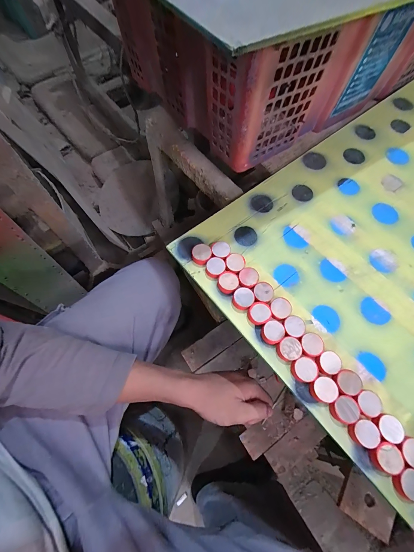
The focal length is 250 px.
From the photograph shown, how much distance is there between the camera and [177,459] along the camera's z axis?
1.896ft

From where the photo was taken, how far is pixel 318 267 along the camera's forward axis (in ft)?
0.94

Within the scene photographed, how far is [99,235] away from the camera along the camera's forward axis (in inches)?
35.95

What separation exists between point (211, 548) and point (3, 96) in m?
1.13

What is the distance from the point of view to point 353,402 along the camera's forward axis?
22.2 centimetres

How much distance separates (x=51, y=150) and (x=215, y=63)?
3.173 ft

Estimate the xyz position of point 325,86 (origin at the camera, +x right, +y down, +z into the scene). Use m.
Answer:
(0.158, -0.253, 0.331)

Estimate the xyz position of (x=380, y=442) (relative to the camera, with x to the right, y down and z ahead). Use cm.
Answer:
(14.6, 14.0, 20.8)

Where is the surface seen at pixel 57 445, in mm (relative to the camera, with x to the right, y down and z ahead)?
(-192, 218, 319)

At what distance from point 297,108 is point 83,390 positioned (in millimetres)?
429

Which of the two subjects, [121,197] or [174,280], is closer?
[174,280]

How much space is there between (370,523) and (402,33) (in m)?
0.76

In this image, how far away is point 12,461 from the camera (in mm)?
311

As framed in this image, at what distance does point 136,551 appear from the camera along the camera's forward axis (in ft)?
0.97

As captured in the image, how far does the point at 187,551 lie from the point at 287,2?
0.66 meters

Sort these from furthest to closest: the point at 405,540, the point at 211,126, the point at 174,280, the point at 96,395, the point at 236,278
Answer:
1. the point at 405,540
2. the point at 174,280
3. the point at 211,126
4. the point at 96,395
5. the point at 236,278

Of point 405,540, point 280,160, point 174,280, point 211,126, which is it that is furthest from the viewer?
point 405,540

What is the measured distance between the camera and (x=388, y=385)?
237 mm

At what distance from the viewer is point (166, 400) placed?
311mm

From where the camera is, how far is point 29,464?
0.31 metres

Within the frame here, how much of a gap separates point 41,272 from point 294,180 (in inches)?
19.69

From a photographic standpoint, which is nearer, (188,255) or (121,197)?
(188,255)

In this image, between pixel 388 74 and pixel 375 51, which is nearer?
pixel 375 51
